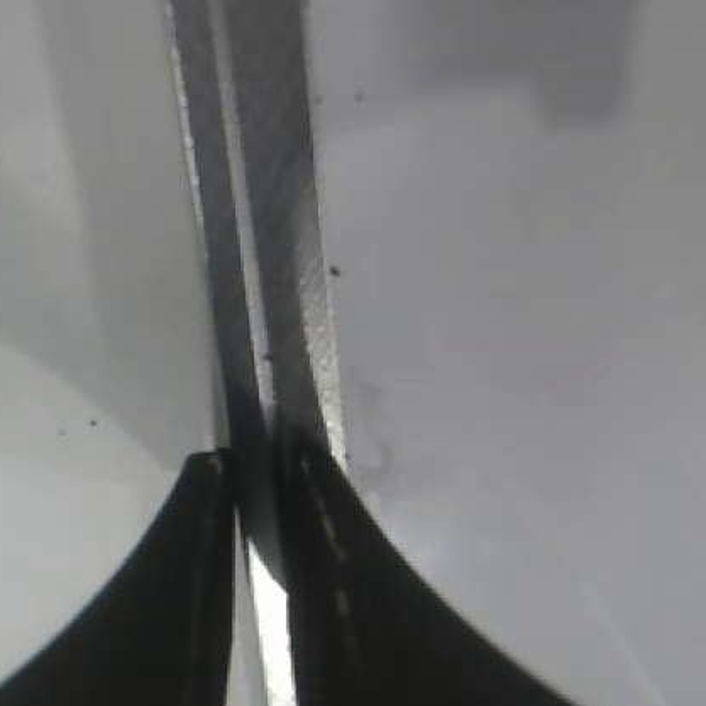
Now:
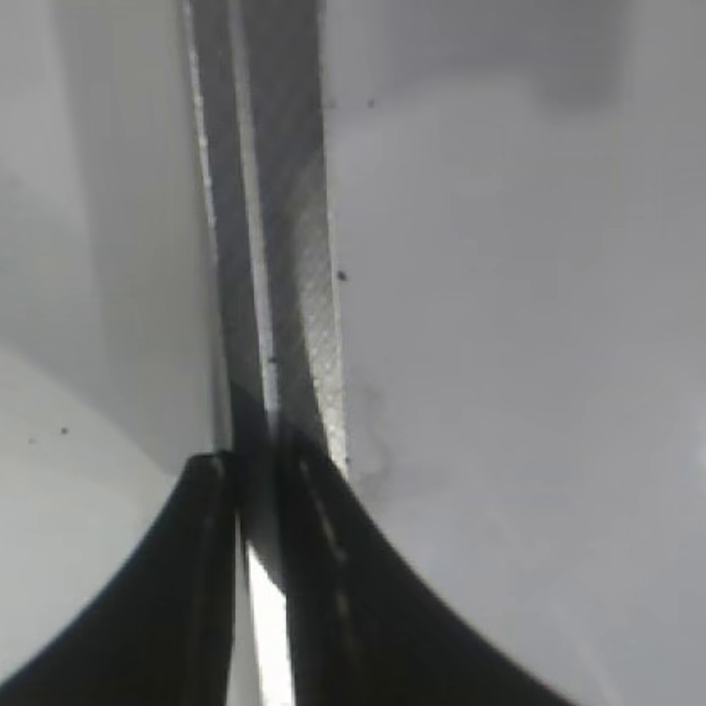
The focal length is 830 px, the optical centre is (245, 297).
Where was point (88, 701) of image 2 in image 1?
on the gripper
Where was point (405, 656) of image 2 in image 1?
on the gripper
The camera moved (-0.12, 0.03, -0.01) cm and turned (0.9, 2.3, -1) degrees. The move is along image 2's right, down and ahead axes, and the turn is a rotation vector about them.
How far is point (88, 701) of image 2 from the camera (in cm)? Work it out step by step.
Same point in image 1: it moves with the camera, so can't triangulate
Depth ≈ 6.4 cm
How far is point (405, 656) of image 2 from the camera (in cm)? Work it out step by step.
Same point in image 1: it moves with the camera, so can't triangulate
Depth ≈ 7.1 cm
